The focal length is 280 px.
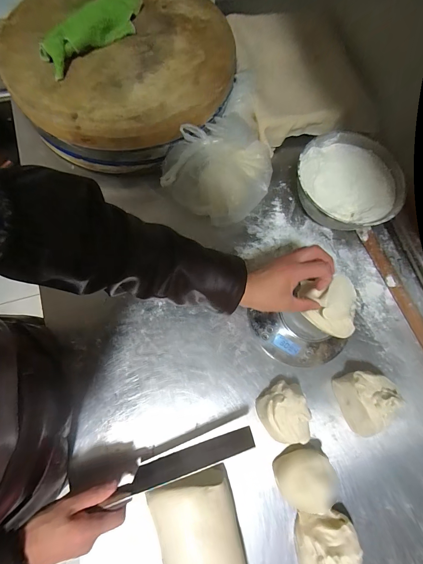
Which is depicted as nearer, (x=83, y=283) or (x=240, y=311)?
(x=83, y=283)

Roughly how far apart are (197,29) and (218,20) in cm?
5.3

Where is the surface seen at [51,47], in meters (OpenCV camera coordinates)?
(-0.289, -0.424, 0.512)

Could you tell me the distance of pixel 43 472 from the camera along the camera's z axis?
1.278ft

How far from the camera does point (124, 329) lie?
520mm

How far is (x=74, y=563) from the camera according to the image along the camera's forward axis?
100.9 centimetres

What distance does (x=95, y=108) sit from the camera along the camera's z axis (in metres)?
0.512

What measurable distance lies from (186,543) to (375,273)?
55.4 cm

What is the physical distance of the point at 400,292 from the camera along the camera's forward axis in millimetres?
541

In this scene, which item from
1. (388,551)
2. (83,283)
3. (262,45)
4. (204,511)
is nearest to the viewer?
(83,283)

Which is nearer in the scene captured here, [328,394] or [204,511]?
[204,511]

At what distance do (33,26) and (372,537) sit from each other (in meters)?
1.071

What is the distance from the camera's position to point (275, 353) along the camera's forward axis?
1.692 feet

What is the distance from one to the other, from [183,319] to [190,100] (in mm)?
405

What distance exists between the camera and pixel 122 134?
0.508 m

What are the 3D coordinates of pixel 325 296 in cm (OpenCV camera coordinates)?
(16.5, 2.1, 41.1)

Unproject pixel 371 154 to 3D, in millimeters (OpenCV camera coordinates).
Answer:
(319, -253, 565)

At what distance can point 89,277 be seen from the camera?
0.320 metres

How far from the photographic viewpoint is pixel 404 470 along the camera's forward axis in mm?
474

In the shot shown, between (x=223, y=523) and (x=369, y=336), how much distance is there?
395 millimetres

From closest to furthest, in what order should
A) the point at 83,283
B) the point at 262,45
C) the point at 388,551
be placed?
1. the point at 83,283
2. the point at 388,551
3. the point at 262,45

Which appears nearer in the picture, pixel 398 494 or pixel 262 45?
pixel 398 494

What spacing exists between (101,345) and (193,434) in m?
0.223
